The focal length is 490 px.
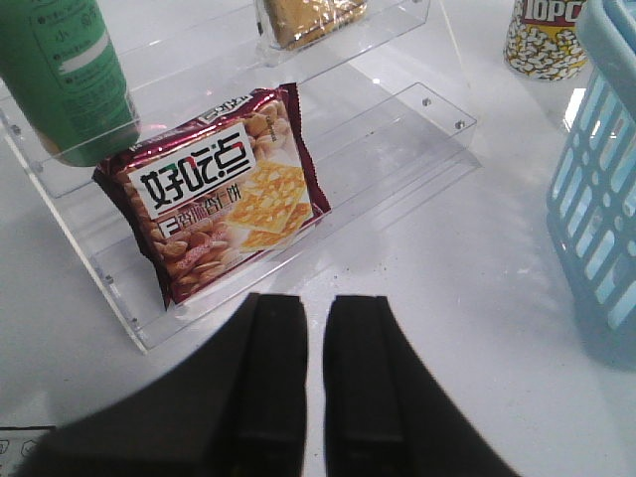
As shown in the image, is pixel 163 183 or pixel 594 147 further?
pixel 594 147

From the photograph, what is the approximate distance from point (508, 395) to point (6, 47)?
369 mm

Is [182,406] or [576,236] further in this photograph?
[576,236]

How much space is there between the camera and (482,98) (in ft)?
1.736

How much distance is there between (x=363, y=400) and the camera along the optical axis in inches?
3.00

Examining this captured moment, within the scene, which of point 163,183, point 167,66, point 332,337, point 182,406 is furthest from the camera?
point 167,66

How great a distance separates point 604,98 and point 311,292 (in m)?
0.240

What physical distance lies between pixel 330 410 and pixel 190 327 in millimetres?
305

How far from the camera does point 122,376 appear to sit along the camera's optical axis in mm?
343

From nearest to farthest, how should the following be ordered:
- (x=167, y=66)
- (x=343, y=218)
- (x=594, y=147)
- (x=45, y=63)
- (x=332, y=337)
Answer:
(x=332, y=337) → (x=45, y=63) → (x=594, y=147) → (x=343, y=218) → (x=167, y=66)

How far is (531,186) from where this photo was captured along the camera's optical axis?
44.9 centimetres

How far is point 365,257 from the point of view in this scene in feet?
1.323

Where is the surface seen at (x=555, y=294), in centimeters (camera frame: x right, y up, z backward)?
(18.3, -6.0, -38.0)

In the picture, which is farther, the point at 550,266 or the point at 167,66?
the point at 167,66

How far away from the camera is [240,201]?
1.129 ft

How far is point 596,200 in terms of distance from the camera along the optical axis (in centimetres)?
33.2

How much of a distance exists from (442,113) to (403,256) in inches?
7.47

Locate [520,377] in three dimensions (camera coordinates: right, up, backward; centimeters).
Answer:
(13.9, -11.1, -34.0)

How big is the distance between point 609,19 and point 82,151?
1.065ft

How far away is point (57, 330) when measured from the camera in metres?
0.366

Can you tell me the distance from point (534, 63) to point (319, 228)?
12.34 inches

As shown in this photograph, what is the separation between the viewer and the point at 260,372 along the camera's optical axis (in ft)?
0.280

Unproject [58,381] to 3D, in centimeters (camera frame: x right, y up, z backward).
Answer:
(-18.1, -11.5, -34.2)
